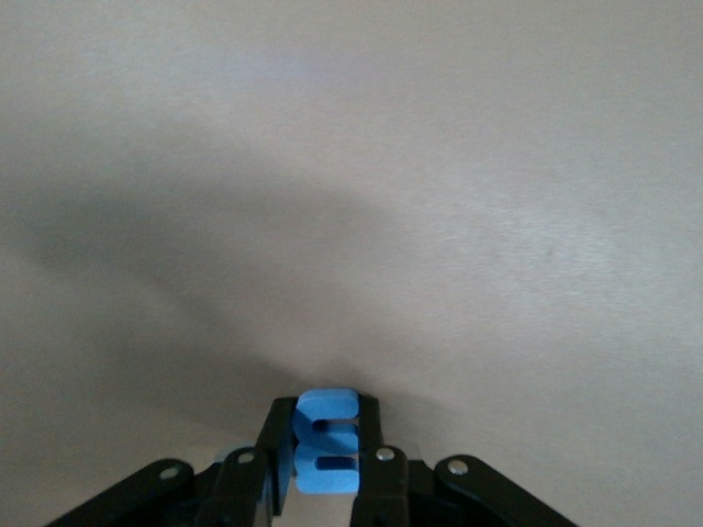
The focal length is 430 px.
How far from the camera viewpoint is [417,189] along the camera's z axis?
15.1cm

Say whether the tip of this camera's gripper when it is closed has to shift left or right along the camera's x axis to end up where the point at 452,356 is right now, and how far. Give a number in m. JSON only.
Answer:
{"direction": "right", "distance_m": 0.047}

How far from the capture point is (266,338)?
15.6 centimetres

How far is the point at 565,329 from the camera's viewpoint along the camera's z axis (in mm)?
155

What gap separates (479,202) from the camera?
0.497ft

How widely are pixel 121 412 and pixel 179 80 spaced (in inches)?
4.89

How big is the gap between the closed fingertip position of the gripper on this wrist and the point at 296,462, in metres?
0.023

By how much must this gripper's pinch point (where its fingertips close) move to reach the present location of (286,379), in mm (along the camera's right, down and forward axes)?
(-14, -17, -6)

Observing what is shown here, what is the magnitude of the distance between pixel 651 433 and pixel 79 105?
0.242 m

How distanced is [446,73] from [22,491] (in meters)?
0.223

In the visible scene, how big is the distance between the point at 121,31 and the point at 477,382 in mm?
179

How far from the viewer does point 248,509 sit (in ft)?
0.290

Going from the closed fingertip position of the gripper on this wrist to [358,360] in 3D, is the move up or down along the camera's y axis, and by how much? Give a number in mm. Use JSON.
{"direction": "up", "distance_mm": 25}

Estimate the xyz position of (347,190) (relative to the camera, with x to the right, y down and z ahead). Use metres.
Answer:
(-0.002, -0.027, 0.151)

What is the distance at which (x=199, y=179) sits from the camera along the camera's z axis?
15.1 centimetres

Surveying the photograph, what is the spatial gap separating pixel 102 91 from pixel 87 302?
0.076 metres

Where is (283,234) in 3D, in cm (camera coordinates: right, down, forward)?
(-2.5, -1.1, 15.3)

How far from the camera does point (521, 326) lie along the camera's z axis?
155 millimetres

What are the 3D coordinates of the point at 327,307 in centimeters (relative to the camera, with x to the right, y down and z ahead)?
(-0.9, 1.6, 15.5)

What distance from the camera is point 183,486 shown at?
4.16 inches

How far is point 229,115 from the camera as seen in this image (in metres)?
0.149
